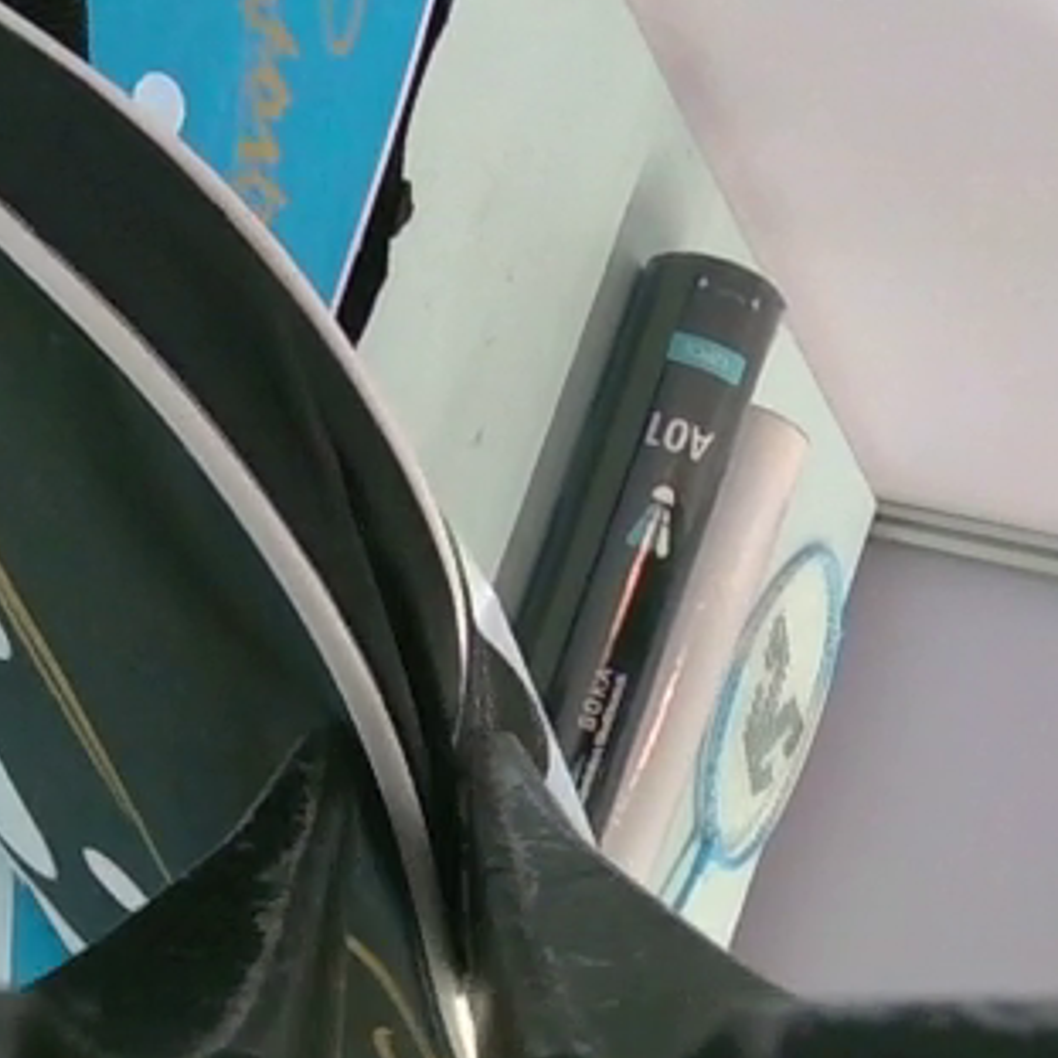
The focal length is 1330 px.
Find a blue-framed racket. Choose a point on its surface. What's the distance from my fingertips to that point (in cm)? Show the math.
Where the fingertips would meet: at (410, 754), depth ≈ 14.9 cm
Blue-framed racket: at (773, 688), depth ≈ 92.3 cm
Forward = object depth - fingertip depth = 92.3 - 14.9 = 77.4 cm
Right of the fingertips ≈ 24.3 cm
Down from the fingertips ≈ 4.6 cm
Straight-line distance = √(forward² + right² + down²) = √(77.4² + 24.3² + 4.6²) = 81.3 cm
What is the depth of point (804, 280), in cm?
75.5
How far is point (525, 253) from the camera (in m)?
0.537
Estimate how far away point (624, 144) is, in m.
0.581
